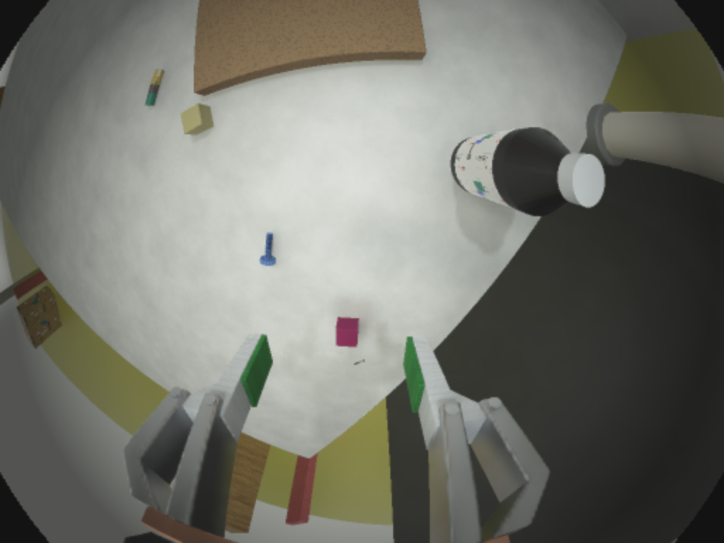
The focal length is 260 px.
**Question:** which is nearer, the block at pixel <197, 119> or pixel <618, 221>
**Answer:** The block at pixel <197, 119>

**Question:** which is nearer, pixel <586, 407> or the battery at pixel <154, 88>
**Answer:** The battery at pixel <154, 88>

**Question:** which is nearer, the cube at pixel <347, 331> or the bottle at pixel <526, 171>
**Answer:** The bottle

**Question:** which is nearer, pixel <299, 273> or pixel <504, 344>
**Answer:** Pixel <299, 273>

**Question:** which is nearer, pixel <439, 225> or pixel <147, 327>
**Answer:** Pixel <439, 225>

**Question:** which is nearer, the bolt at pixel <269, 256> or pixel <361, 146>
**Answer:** Pixel <361, 146>

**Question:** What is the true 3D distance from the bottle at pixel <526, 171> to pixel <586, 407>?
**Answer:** 40.1 centimetres

